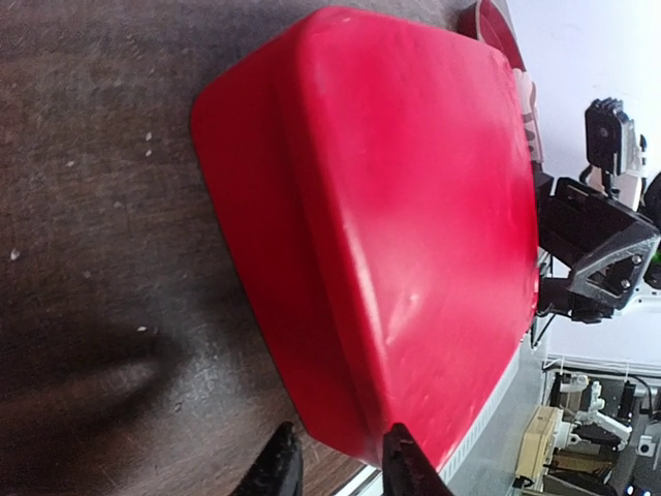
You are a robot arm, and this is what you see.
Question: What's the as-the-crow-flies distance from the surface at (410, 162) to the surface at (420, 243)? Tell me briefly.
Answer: Best guess: 25 mm.

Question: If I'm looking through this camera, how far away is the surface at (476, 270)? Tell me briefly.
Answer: It's about 136 mm away.

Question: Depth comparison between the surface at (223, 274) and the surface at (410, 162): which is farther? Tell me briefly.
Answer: The surface at (223, 274) is more distant.

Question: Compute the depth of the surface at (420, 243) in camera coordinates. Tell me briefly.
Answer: About 104 mm.

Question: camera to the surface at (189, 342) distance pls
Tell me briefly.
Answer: Close to 114 mm.

